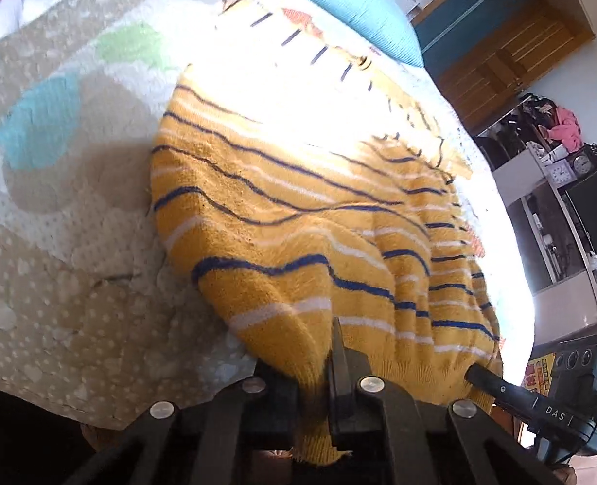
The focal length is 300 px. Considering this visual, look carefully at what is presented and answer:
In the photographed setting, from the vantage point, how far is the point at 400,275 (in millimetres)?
209

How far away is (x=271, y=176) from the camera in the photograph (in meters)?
0.206

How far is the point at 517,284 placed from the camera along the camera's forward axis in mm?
450

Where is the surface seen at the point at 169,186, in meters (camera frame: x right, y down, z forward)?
(-0.063, -0.028, 0.135)

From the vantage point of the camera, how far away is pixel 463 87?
246.4cm

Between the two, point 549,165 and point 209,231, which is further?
point 549,165

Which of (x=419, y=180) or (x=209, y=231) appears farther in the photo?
(x=419, y=180)

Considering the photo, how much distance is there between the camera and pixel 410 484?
4.3 cm

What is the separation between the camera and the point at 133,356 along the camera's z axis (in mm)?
124

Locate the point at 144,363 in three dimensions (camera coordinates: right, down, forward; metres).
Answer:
(-0.077, 0.059, 0.125)

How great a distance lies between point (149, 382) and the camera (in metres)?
0.121

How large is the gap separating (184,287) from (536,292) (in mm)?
1744

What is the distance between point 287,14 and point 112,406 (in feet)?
1.949

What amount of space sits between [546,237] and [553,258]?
149mm

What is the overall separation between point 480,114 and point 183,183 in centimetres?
296.0

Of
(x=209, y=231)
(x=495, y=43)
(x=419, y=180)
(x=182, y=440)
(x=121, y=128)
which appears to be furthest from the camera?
(x=495, y=43)

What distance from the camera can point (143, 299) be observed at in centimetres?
13.1

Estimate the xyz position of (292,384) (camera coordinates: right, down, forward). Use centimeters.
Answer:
(-0.2, 4.3, 8.3)

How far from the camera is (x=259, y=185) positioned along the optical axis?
0.193m

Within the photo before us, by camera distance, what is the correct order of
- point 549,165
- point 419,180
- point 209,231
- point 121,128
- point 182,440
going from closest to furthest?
point 182,440
point 209,231
point 121,128
point 419,180
point 549,165

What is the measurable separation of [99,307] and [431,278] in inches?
9.65

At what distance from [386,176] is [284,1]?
0.454 meters
